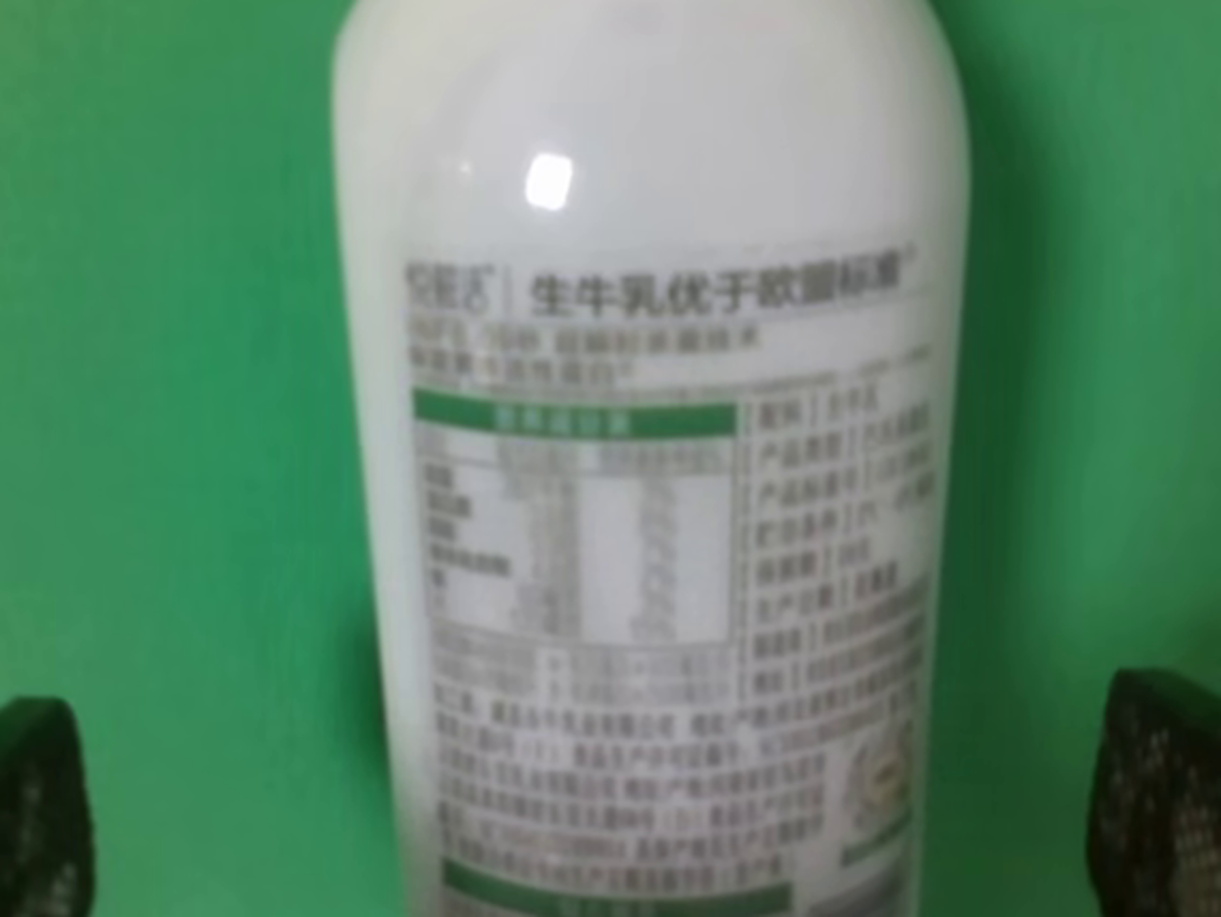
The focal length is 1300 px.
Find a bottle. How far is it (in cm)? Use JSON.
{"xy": [654, 436], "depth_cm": 10.1}
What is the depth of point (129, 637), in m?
0.172
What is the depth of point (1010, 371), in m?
0.160
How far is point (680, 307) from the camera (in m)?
0.098
